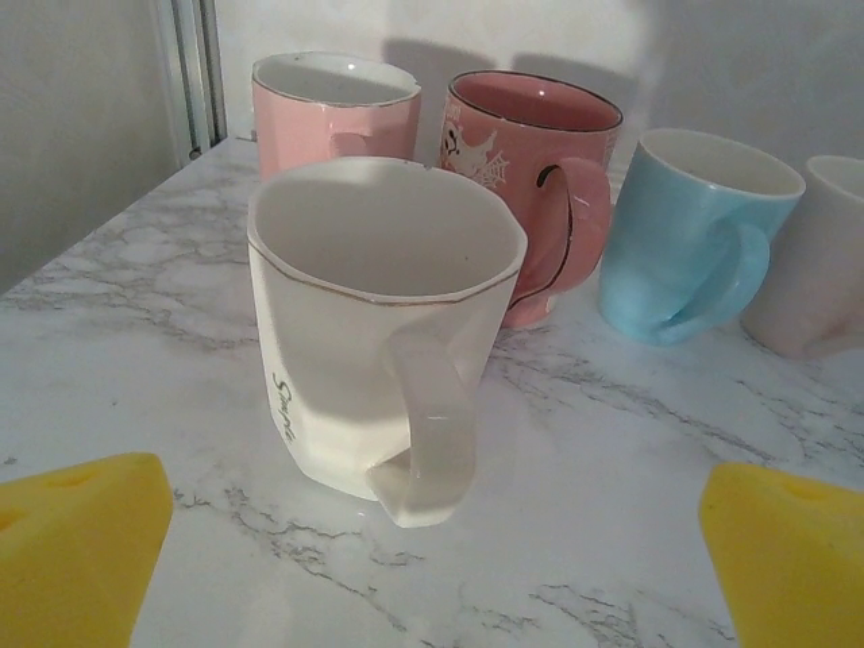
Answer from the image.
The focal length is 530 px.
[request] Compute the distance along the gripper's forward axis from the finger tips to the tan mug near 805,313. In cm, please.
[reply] The tan mug near 805,313 is 19.8 cm ahead.
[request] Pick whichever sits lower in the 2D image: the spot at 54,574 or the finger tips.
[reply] The spot at 54,574 is lower in the 2D image.
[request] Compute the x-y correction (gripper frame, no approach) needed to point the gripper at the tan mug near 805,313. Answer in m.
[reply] The gripper should go 0.210 m to the right and 0.071 m down.
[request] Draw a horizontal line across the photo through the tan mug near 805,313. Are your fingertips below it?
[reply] Yes.
